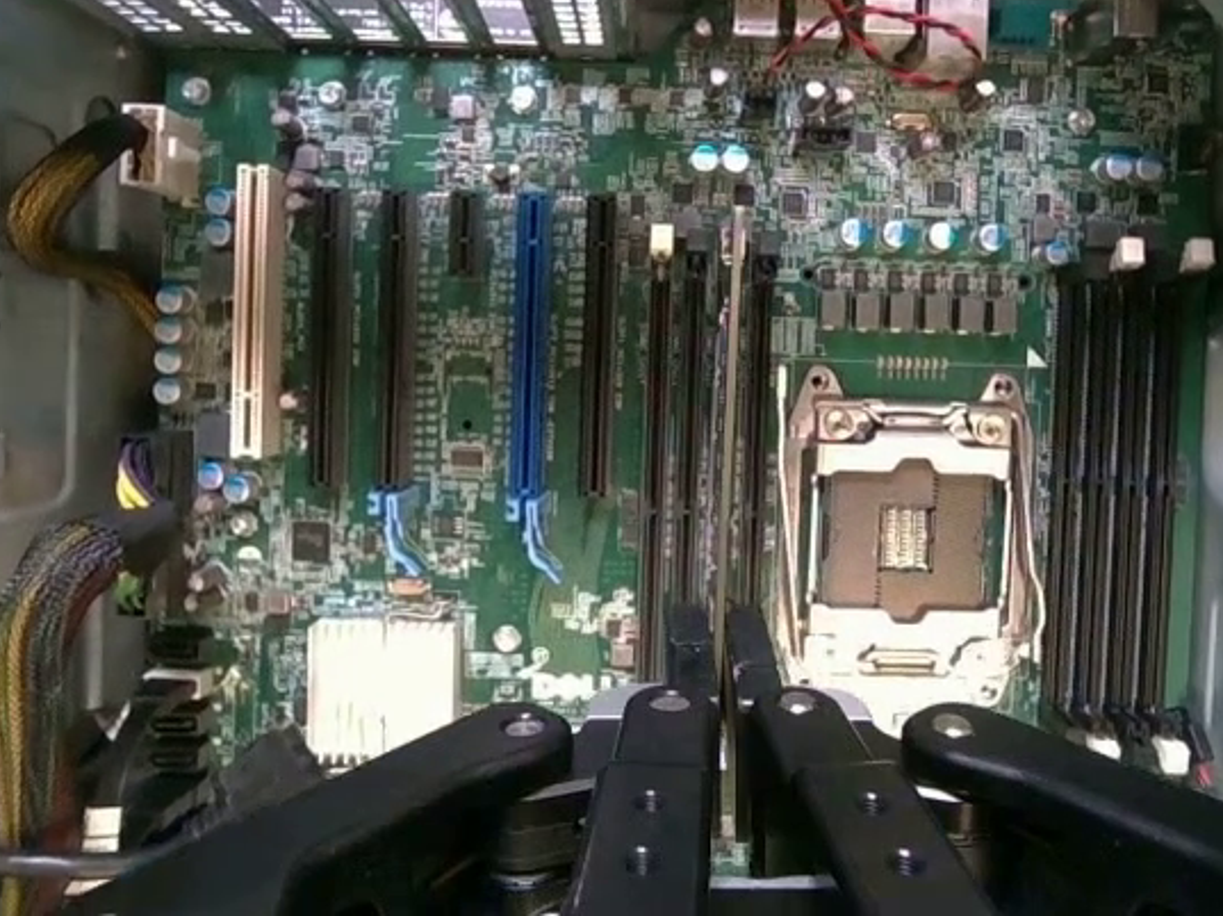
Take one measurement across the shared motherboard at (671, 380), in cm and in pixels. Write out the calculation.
Actual size ≈ 31.5 cm
Edges: (157, 399), (1199, 361)
Size in the image = √((1199 − 157)² + (399 − 361)²) = 1043 px
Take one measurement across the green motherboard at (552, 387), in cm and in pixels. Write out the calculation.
Actual size ≈ 27.5 cm
Edges: (164, 415), (1062, 351)
Size in the image = √((1062 − 164)² + (415 − 351)²) = 900 px
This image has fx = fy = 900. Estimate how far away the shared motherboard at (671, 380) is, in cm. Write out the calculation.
Distance from the camera = focal length × actual size / size in the image = 900 × 31.5 / 1043 = 27.2 cm
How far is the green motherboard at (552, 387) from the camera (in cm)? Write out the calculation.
Distance from the camera = focal length × actual size / size in the image = 900 × 27.5 / 900 = 27.5 cm
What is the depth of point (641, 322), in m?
0.273
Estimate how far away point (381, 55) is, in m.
0.272
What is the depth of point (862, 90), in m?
0.271
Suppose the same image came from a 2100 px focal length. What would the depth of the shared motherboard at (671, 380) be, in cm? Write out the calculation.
Distance from the camera = focal length × actual size / size in the image = 2100 × 31.5 / 1043 = 63.4 cm
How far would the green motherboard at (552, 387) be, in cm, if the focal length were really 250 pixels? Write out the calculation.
Distance from the camera = focal length × actual size / size in the image = 250 × 27.5 / 900 = 7.6 cm
